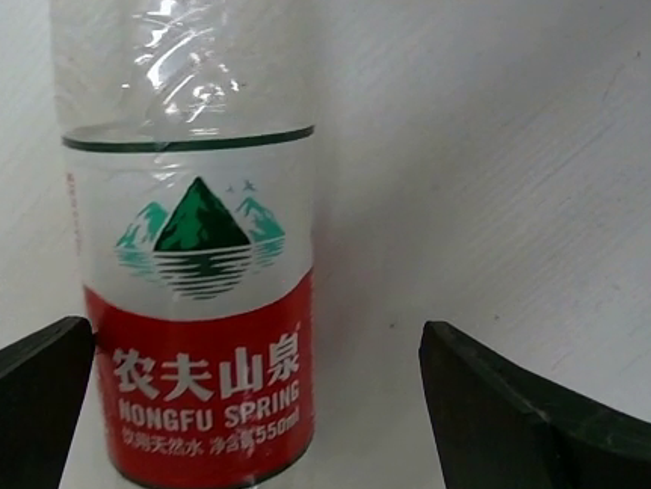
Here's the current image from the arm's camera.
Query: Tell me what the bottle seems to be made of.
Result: The bottle seems to be made of thin, clear plastic.
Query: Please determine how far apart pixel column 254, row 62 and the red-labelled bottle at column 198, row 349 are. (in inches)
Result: 3.5
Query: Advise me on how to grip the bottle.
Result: Grip it gently around the sides, since squeezing too hard could crumple its thin walls.
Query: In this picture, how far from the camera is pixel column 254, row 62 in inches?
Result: 7.0
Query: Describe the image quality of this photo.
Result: The photo is slightly soft and grainy with rather dim lighting, though the large print on the label is still readable.
